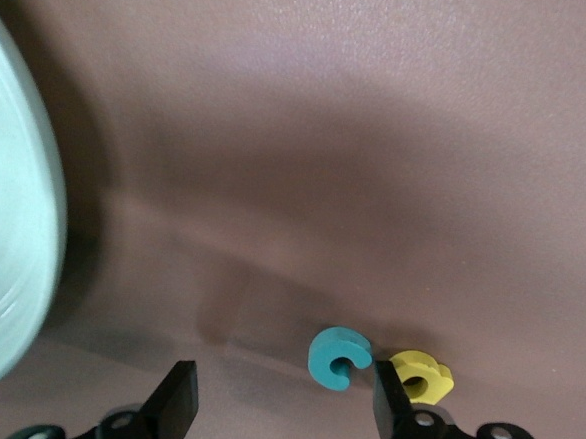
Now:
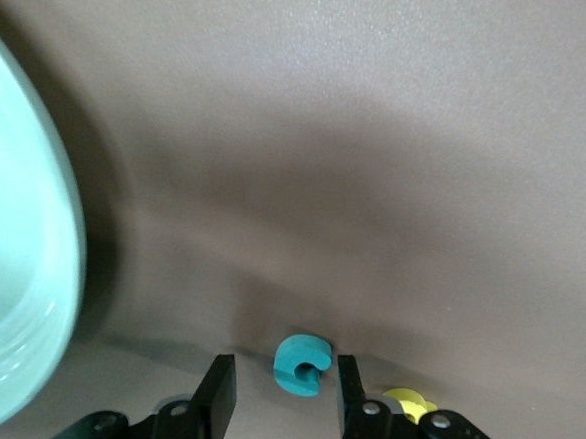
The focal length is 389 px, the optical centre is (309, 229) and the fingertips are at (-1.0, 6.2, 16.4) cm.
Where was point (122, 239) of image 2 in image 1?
[107, 227]
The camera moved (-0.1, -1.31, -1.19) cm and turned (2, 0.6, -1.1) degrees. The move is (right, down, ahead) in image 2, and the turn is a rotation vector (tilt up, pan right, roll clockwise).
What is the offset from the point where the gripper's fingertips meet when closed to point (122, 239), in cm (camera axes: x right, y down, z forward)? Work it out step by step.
Same point in image 1: (107, 227)
Lens distortion: small
Corrected for the turn = (107, 227) rotated by (-2, -0.6, 1.1) degrees = (102, 237)
Disparity in x = 102 - 122 = -20 px
Pixels from centre = 102 - 309 = -207 px
Depth = (focal length * move right - pixels from centre * move ahead) / disparity = (389 * (-0.1) - (-207) * (-1.19)) / (-20) = (-38.9 - 246.33) / (-20) = -285.23 / (-20) = 14.3 cm
Right of the camera = (x - centre x) * depth / focal length = (122 - 309) * 14.3 / 389 = -6.9 cm
Down from the camera = (y - centre y) * depth / focal length = (239 - 229) * 14.3 / 389 = 0.4 cm
From the fingertips = (right, down, depth) - fingertips = (-6.9, 0.4, 14.3) - (-1.0, 6.2, 16.4) = (-5.9, -5.8, -2.1) cm
Between the fingers? no
